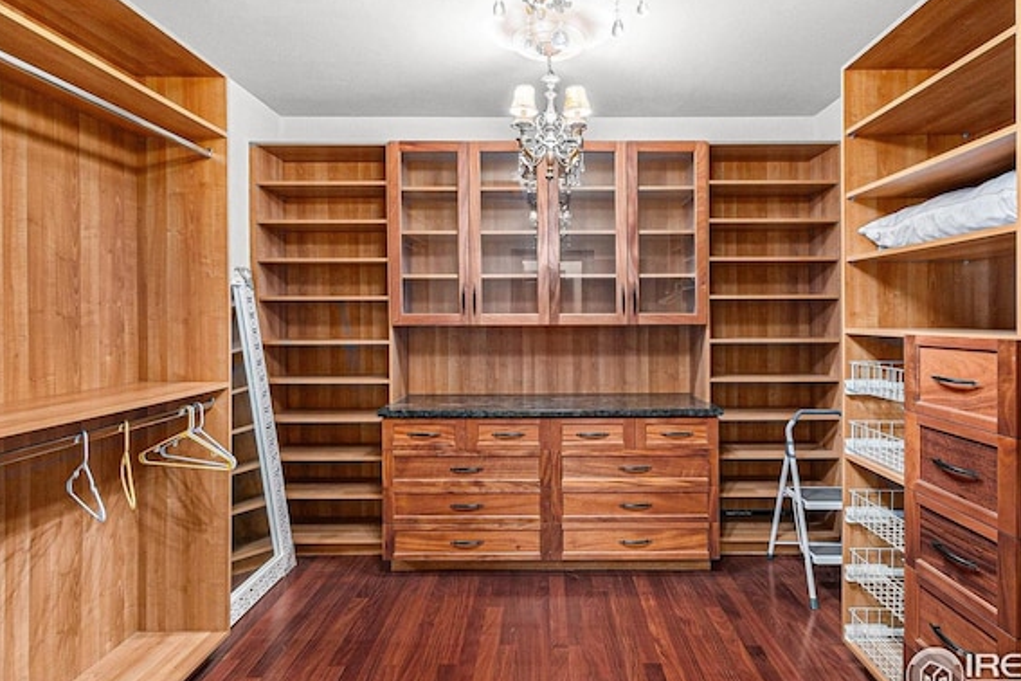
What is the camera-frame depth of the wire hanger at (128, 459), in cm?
197.4
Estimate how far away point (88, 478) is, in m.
1.774
